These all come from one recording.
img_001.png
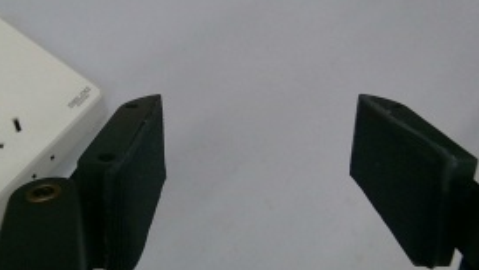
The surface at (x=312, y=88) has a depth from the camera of 267 mm.
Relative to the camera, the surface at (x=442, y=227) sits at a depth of 77 mm.
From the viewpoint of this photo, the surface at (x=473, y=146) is 283 mm away.
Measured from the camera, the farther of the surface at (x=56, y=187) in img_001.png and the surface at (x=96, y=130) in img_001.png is the surface at (x=96, y=130) in img_001.png.
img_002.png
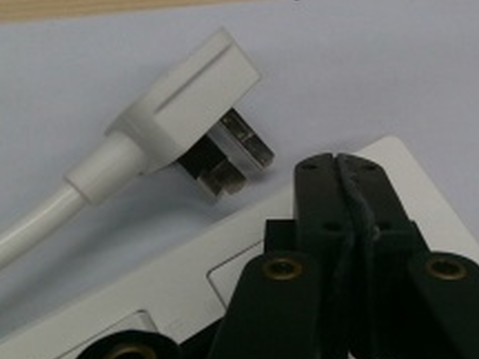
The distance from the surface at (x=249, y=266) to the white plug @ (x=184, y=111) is 51 mm.
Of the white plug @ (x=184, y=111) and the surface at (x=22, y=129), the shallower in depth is the white plug @ (x=184, y=111).
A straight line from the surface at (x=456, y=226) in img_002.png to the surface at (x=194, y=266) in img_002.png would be 65 mm long.
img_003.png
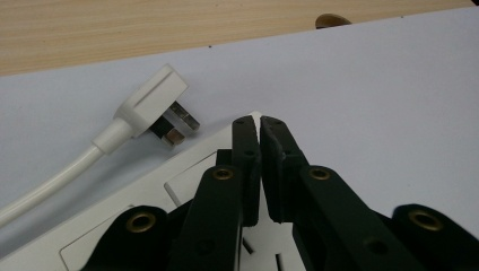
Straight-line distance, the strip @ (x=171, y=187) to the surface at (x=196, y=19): 169 mm.
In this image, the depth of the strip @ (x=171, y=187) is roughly 108 mm.
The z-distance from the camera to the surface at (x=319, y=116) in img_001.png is 259 mm.
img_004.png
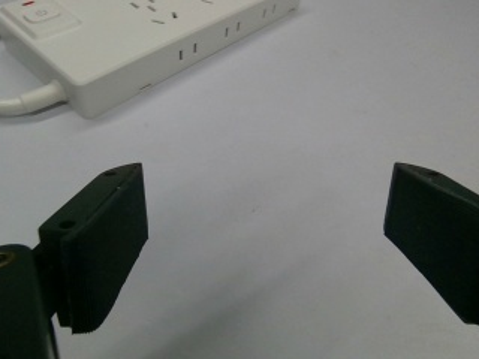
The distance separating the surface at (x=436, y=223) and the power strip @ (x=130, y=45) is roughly 179 mm.
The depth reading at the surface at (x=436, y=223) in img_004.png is 83 mm.
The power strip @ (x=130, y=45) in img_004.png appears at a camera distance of 189 mm.
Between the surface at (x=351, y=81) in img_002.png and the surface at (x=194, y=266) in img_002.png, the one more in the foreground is the surface at (x=194, y=266) in img_002.png.
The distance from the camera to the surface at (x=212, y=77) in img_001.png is 250 mm.
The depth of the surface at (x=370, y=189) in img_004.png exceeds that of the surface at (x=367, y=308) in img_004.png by 38 mm.
